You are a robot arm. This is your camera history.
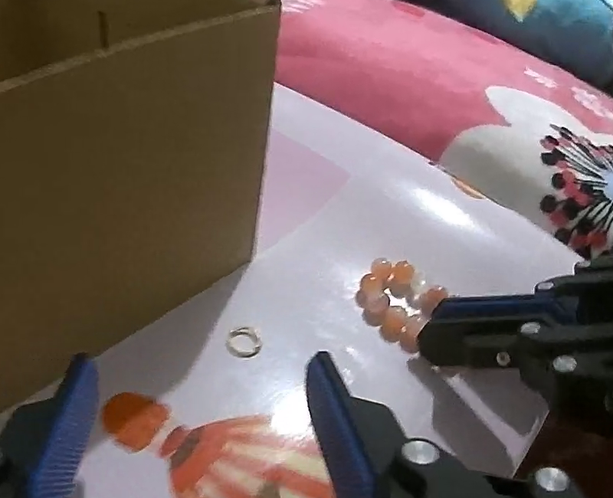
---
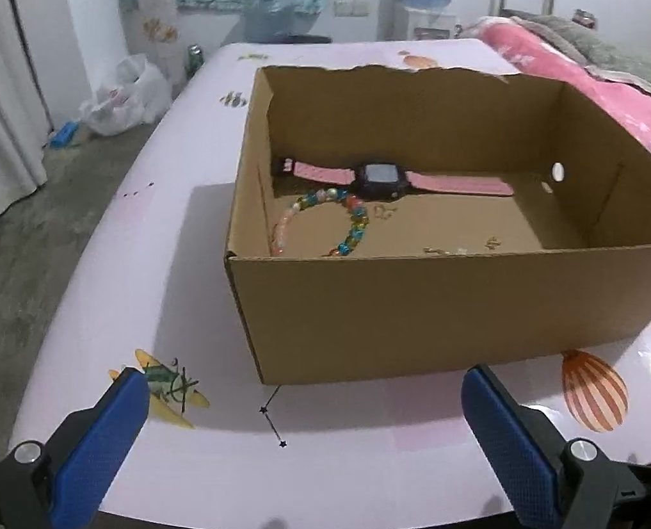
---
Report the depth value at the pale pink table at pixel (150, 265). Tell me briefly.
Roughly 29.4 cm.

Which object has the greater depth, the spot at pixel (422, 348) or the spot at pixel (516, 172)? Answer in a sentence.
I'd go with the spot at pixel (516, 172).

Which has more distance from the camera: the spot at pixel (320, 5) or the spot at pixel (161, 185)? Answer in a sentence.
That's the spot at pixel (320, 5).

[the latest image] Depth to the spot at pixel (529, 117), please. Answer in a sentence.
I'd estimate 33.1 cm.

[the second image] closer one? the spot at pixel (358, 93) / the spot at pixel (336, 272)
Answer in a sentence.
That would be the spot at pixel (336, 272).

